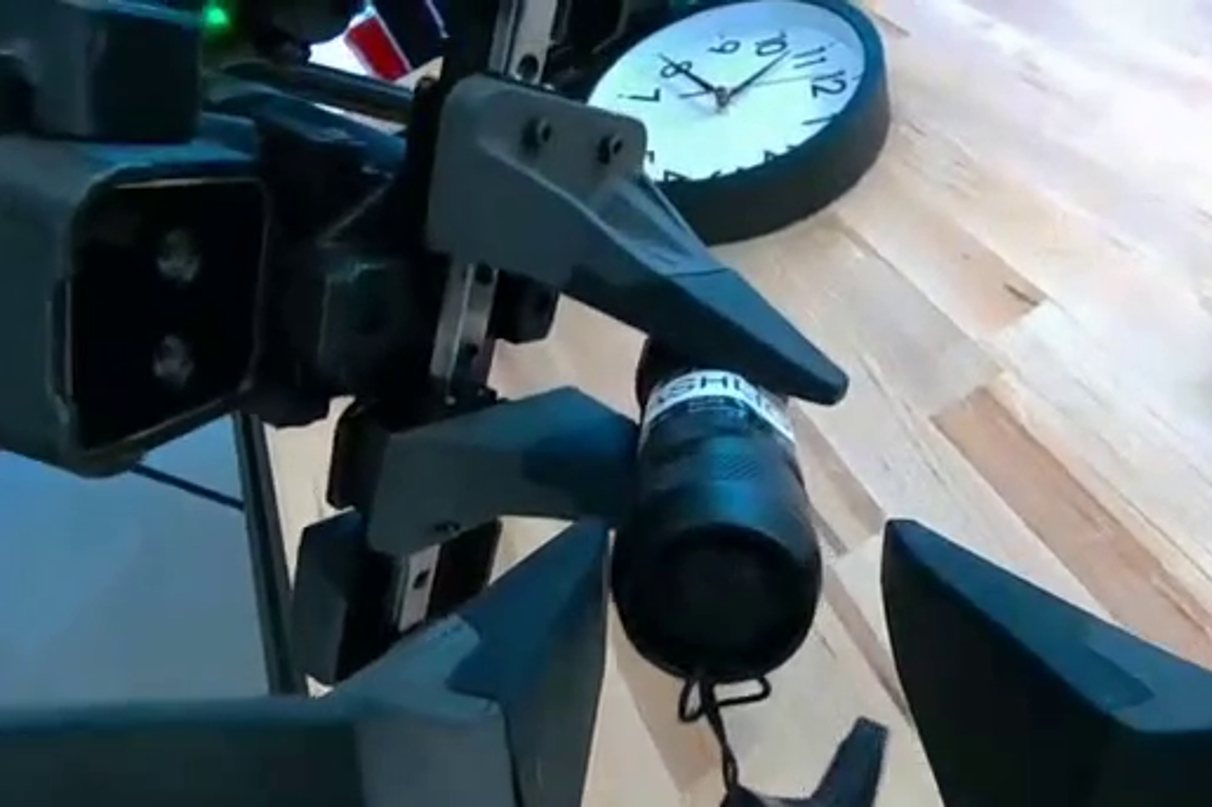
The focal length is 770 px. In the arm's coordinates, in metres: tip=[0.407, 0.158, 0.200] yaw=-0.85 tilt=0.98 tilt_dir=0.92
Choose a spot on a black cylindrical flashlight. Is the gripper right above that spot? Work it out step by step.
Black cylindrical flashlight: at (716, 504)
Where the gripper would land: (765, 556)
Offset right in the picture ≈ -0.003 m
Offset up in the picture ≈ 0.000 m
Picture right, in the arm's axes = (cos(yaw), sin(yaw)) = (cos(-0.85), sin(-0.85)) = (0.660, -0.751)
Picture up, in the arm's axes = (-sin(yaw), cos(yaw)) = (0.751, 0.660)
Move = offset right × picture right + offset up × picture up = -0.003 × (0.660, -0.751) + 0.000 × (0.751, 0.660) = (-0.002, 0.002) m
Goal = tip + move = (0.407, 0.158) + (-0.002, 0.002) = (0.405, 0.160) m
Length of the move = √((-0.002)² + 0.002²) = 0.003 m
Lined up (within 0.02 m)? 0.003 < 0.02, so yes
